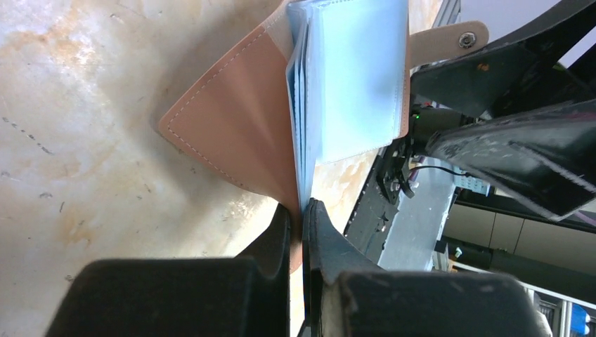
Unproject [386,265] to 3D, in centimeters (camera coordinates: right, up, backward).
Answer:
(11.8, -13.7, -42.5)

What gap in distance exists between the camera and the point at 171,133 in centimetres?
12.4

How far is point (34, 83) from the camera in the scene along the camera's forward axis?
0.293 ft

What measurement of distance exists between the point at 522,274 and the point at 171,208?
4.635 meters

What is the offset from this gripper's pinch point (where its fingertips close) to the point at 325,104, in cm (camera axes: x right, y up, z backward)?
(1.2, 5.6, -2.2)

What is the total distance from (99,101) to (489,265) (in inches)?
183.38

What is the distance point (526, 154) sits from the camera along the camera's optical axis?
148 mm

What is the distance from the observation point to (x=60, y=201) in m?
0.100

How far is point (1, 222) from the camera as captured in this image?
89 mm

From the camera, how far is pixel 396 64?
6.79 inches

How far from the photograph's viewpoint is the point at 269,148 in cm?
13.1

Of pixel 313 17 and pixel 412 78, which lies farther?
pixel 412 78

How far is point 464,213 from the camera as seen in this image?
406.8 cm

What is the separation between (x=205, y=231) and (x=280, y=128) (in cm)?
6.7

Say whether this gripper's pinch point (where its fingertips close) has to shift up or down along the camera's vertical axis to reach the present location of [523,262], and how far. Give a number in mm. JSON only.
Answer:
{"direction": "down", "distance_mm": 1167}

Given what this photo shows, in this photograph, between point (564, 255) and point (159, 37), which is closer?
point (159, 37)

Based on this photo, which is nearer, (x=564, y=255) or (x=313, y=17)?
(x=313, y=17)

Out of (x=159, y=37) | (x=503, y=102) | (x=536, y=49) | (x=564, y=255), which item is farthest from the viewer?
(x=564, y=255)

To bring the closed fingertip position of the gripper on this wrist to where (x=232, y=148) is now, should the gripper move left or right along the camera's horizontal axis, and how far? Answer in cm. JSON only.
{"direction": "left", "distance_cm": 3.0}

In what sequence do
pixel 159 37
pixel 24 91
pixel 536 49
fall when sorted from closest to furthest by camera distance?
pixel 24 91, pixel 159 37, pixel 536 49

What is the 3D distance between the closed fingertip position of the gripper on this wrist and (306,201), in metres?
0.016

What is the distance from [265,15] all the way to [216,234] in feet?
0.393

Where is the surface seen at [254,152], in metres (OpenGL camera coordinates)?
(-0.021, 0.007, -0.132)

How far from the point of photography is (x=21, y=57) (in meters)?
0.086

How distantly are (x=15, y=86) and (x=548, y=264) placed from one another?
192.73 inches

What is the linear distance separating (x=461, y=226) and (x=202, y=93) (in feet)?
15.309

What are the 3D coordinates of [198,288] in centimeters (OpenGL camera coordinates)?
(-1.1, -1.3, -3.2)
